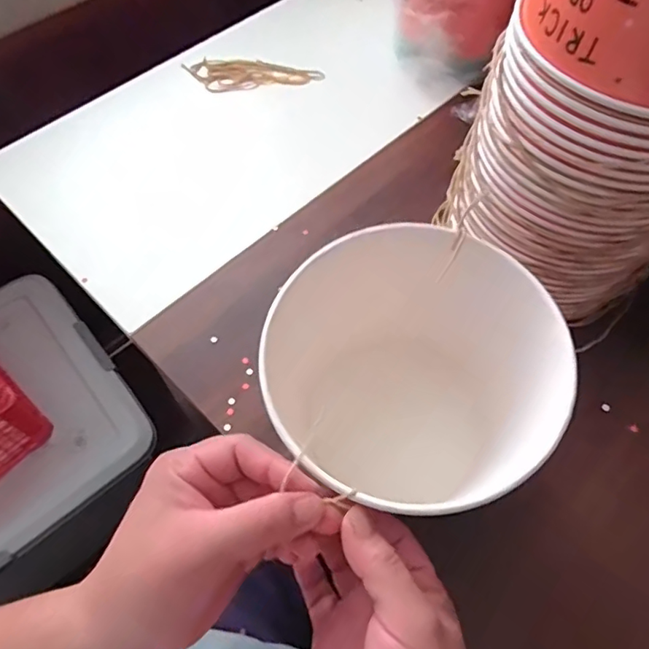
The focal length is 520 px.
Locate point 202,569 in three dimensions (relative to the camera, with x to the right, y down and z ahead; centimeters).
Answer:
(-5.2, 10.3, 22.1)

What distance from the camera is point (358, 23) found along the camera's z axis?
2.487 ft

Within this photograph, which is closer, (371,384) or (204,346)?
(371,384)

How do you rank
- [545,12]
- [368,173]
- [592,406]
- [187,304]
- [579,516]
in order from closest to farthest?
[545,12]
[579,516]
[592,406]
[187,304]
[368,173]

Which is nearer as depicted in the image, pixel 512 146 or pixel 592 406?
pixel 512 146

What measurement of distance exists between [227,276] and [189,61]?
352mm

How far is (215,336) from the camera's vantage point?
44.2 centimetres

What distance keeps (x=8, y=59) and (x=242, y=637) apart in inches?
31.83

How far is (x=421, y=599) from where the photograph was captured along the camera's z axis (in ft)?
0.73

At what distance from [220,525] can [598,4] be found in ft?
1.03

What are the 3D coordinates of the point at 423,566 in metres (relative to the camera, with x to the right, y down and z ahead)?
(0.049, 0.119, 0.257)

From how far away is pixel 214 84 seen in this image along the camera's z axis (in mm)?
631

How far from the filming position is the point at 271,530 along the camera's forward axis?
23.1cm

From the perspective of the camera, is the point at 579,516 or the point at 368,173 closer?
the point at 579,516

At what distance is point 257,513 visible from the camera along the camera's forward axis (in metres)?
0.23

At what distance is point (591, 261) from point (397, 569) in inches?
10.68

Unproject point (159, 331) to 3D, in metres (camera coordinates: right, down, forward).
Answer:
(-0.140, 0.006, 0.444)

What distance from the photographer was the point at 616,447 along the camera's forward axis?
1.307 feet

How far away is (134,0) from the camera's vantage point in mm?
835

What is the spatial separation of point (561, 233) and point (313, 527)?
0.873 ft

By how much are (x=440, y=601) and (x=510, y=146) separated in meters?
0.28

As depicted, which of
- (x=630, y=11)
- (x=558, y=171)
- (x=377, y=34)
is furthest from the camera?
(x=377, y=34)

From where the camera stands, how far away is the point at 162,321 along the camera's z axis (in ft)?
1.47
